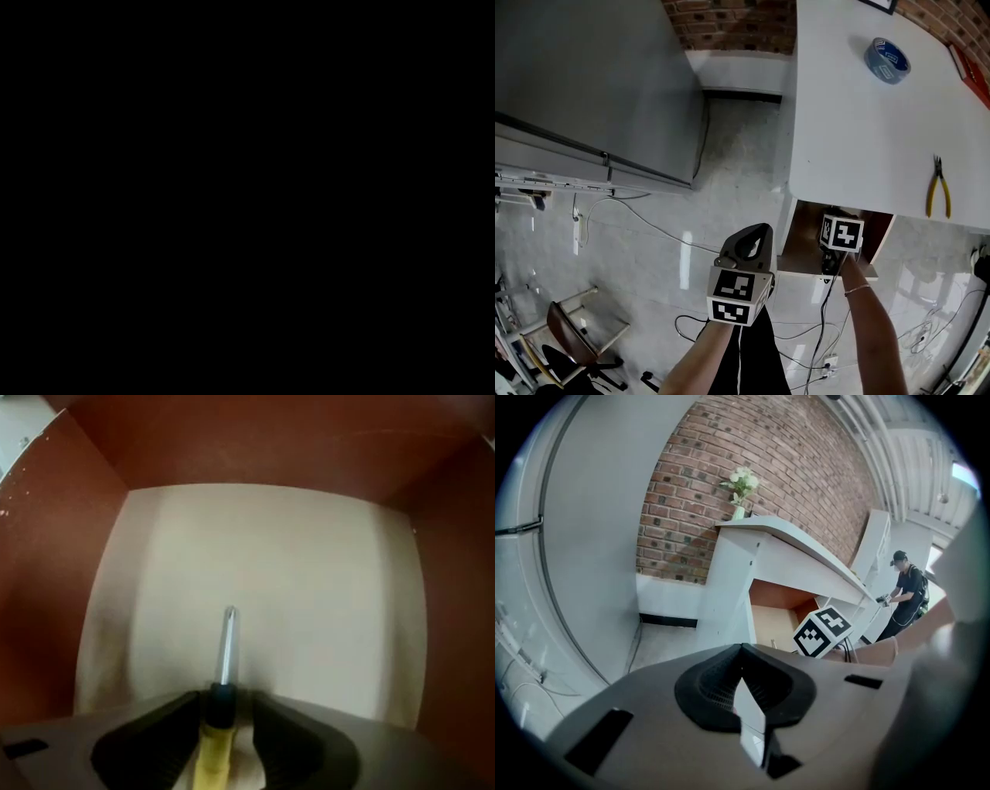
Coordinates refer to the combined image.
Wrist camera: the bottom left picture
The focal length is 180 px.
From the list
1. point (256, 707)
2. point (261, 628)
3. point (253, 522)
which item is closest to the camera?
point (256, 707)

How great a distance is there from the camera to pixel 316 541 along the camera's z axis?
0.127 metres

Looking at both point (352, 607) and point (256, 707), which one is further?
point (352, 607)

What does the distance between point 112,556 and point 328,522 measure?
0.603 feet

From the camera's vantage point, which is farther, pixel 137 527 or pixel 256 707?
pixel 137 527

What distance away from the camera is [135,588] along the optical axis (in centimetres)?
12.4

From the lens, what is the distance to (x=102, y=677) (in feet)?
0.347

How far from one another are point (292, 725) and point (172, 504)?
0.585 feet

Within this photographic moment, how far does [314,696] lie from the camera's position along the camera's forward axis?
99 mm

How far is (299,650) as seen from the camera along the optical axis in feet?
0.353

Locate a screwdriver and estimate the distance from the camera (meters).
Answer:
(207, 774), 0.081 meters

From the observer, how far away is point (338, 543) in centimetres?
12.6

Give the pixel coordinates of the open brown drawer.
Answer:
(13,601)

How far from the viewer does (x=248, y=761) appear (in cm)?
8.8

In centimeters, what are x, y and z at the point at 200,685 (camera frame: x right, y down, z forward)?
(-3.0, 6.0, 10.4)

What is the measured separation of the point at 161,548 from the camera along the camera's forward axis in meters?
0.133

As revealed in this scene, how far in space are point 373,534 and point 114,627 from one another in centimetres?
21.8

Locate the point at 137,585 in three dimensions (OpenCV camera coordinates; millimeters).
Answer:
(-85, -6, 125)

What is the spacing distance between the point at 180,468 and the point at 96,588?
0.127 m
